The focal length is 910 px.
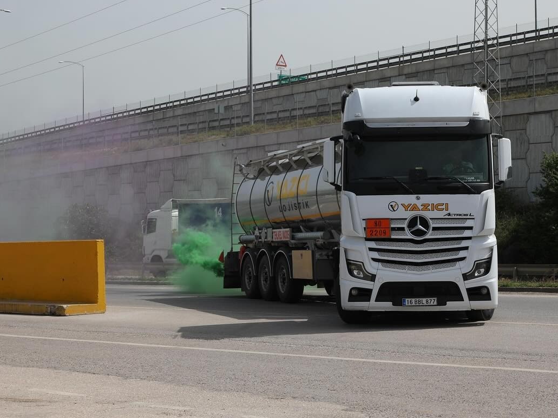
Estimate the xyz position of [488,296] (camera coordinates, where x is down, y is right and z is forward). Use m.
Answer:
(1.36, 3.27, 14.18)

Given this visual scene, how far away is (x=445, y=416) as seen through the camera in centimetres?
726

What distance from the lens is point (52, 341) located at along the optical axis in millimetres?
13442

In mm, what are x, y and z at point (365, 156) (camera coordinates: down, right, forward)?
(-830, 1360, 14377)

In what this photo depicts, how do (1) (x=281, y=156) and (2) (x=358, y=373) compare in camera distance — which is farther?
(1) (x=281, y=156)

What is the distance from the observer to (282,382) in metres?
9.21

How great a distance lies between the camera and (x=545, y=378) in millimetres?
8970

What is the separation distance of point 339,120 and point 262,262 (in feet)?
81.2

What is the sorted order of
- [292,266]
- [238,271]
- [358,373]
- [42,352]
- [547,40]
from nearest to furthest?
[358,373], [42,352], [292,266], [238,271], [547,40]

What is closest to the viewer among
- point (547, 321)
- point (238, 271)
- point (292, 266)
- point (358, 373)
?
point (358, 373)

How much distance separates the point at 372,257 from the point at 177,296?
11.6m

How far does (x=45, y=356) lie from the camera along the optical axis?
464 inches

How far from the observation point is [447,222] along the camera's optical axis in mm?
14031

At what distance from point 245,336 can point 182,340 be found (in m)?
0.99

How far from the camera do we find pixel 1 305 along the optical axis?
740 inches

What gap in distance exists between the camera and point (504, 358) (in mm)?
10439

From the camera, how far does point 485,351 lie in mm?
11112

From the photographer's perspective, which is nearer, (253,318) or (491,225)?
(491,225)

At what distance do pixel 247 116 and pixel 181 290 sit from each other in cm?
3151

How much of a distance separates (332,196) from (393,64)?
34.7 meters

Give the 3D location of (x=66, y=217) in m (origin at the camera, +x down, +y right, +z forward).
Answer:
(0.53, -13.14, 56.35)

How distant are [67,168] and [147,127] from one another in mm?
7354

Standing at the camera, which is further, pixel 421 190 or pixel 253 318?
pixel 253 318
